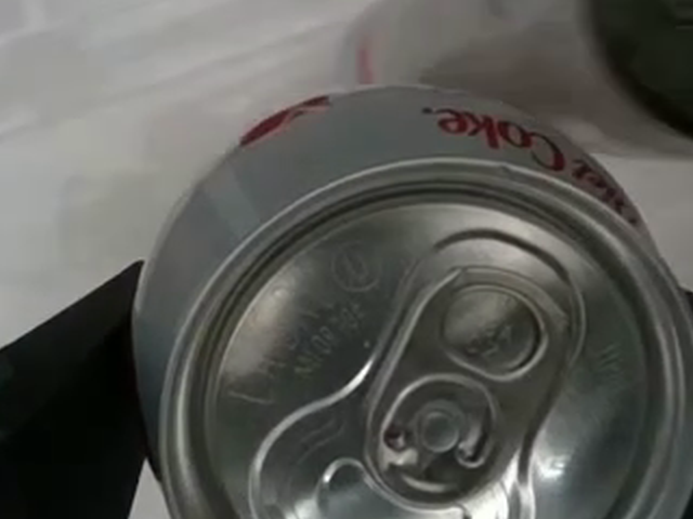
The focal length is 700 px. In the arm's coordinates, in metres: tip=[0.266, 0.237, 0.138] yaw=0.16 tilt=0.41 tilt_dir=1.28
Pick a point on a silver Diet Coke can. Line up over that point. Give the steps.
Silver Diet Coke can: at (414, 347)
Spot straight below the gripper: (366, 292)
Offset right in the image ≈ -0.005 m, ignoring height (the point only appears right of the landing spot because of the viewpoint)
Offset up in the image ≈ 0.001 m
Image right, in the arm's axes = (cos(yaw), sin(yaw)) = (cos(0.16), sin(0.16)) = (0.987, 0.159)
Image up, in the arm's axes = (-sin(yaw), cos(yaw)) = (-0.159, 0.987)
Move = offset right * image right + offset up * image up = -0.005 * (0.987, 0.159) + 0.001 * (-0.159, 0.987) = (-0.005, 0.000) m
Goal = tip + move = (0.266, 0.237) + (-0.005, 0.000) = (0.261, 0.237) m
Length of the move = sqrt((-0.005)^2 + 0.000^2) = 0.005 m
Lined up already (within 0.02 m)? 0.005 < 0.02, so yes
